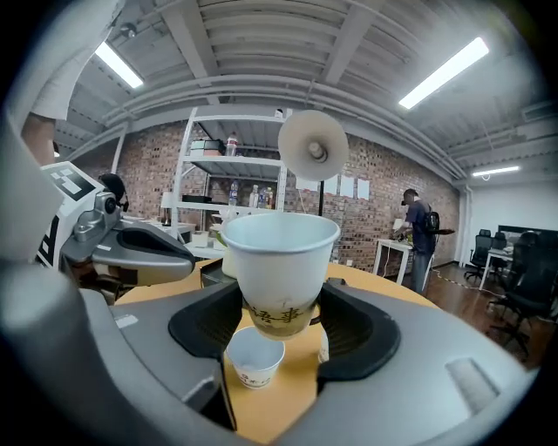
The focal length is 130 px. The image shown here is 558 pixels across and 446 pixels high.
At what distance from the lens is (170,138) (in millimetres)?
1492

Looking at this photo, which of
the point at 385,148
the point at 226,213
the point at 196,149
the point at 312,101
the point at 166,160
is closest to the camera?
the point at 226,213

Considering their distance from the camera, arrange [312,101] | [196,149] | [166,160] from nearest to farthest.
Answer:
[196,149], [312,101], [166,160]

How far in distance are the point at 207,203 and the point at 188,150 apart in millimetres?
1163

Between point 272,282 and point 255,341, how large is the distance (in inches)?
7.18

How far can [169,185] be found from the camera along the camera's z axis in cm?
154.4

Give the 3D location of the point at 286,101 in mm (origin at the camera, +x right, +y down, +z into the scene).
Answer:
(85, -1819, 1597)

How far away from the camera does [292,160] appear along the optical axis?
29.2 centimetres

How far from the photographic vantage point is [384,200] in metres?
1.770

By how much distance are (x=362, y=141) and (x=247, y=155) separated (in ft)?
5.854

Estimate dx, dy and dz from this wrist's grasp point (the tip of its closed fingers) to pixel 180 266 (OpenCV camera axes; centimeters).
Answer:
(-9.5, -0.5, 0.5)

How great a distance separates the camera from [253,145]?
5.088ft

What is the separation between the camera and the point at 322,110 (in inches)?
64.30

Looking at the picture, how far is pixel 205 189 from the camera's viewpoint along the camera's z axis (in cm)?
153.4

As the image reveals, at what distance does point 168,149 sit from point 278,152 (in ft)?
5.603

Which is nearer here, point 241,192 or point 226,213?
point 226,213

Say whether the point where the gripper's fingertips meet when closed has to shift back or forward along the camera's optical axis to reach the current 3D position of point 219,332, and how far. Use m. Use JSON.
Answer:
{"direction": "back", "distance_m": 0.048}

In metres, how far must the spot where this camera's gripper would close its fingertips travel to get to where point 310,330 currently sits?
0.255

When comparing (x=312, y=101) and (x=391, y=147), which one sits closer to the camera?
(x=312, y=101)

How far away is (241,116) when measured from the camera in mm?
972

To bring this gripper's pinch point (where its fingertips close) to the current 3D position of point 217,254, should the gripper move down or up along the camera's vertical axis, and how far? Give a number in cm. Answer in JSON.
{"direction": "down", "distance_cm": 24.3}

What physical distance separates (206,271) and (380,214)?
2.304 meters

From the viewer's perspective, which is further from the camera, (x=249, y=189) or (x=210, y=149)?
(x=249, y=189)

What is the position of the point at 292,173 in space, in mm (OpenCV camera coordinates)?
(153, -612, 1658)

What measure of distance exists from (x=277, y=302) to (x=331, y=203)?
5.932ft

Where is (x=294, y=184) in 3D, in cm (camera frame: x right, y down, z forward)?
(17.5, -47.2, 166.7)

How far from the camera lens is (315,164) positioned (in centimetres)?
32.2
